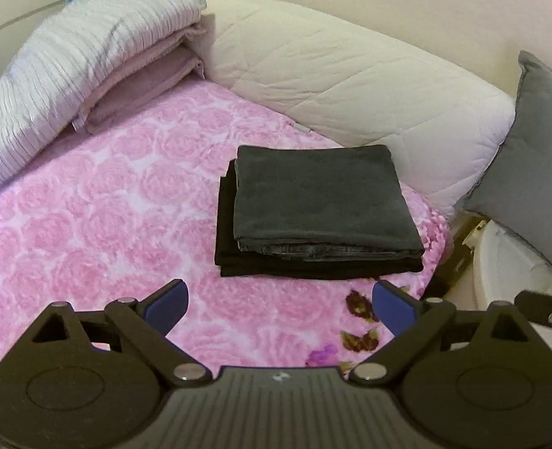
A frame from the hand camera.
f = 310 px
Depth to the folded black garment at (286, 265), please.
around 19.2 in
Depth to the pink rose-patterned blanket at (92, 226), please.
around 20.9 in
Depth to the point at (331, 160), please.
around 22.8 in
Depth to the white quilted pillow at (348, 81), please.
around 24.2 in
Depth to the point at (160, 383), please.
around 2.5 in
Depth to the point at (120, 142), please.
around 27.2 in
